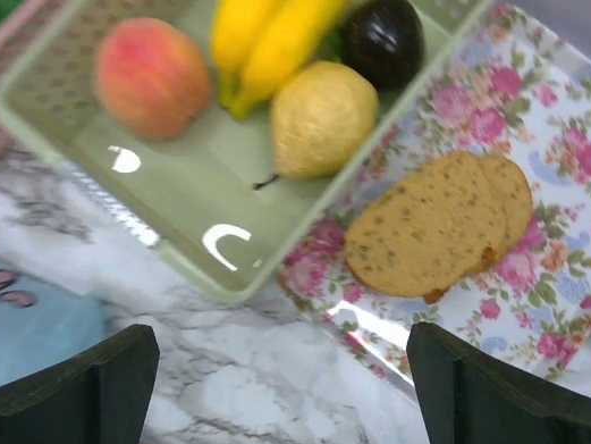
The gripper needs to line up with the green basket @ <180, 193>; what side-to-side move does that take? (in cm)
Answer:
8.8 cm left.
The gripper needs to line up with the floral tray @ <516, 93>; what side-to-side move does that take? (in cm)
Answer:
18.3 cm right.
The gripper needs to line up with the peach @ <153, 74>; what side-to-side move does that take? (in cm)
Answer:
9.0 cm left.
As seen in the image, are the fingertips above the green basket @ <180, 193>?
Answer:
No.
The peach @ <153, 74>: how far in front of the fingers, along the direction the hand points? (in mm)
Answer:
209 mm.
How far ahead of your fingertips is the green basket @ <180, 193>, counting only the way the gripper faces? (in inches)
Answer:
7.7 in.
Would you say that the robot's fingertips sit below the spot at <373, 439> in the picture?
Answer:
No.
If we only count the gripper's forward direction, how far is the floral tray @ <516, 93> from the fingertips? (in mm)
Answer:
261 mm.
